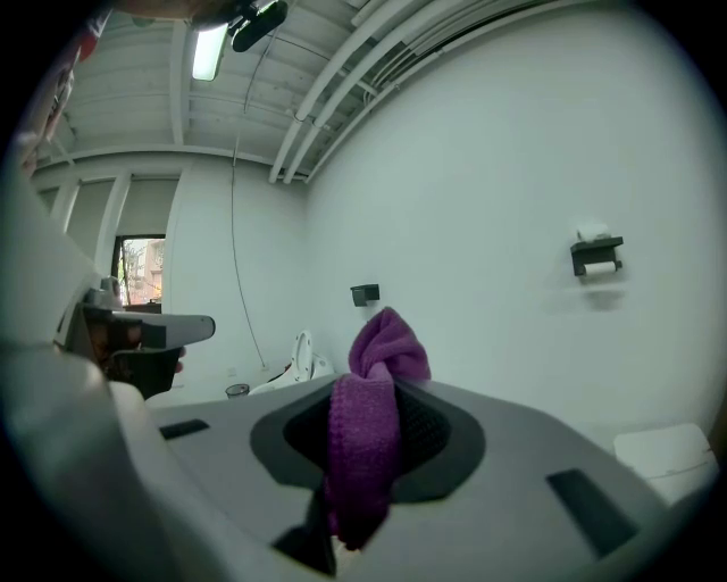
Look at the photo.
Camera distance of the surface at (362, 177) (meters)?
~1.2 meters
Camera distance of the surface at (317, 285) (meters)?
~1.8 meters
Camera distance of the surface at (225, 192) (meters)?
~1.4 meters
